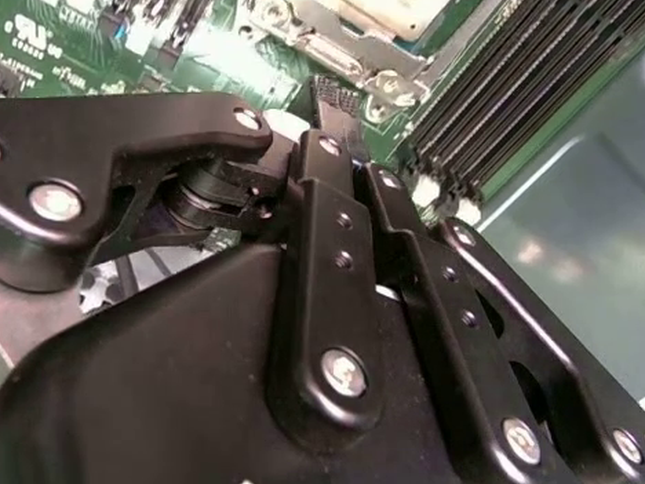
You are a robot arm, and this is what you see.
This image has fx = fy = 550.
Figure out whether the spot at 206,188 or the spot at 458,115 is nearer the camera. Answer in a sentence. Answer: That's the spot at 206,188.
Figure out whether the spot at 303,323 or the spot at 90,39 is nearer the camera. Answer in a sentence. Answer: That's the spot at 303,323.
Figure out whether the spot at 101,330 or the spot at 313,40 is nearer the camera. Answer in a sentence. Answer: That's the spot at 101,330.
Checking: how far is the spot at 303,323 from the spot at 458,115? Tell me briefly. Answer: Close to 155 mm.
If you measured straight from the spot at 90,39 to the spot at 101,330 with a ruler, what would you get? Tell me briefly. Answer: Roughly 158 mm.
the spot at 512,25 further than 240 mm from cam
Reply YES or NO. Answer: NO
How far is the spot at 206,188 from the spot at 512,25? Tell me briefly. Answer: About 131 mm.
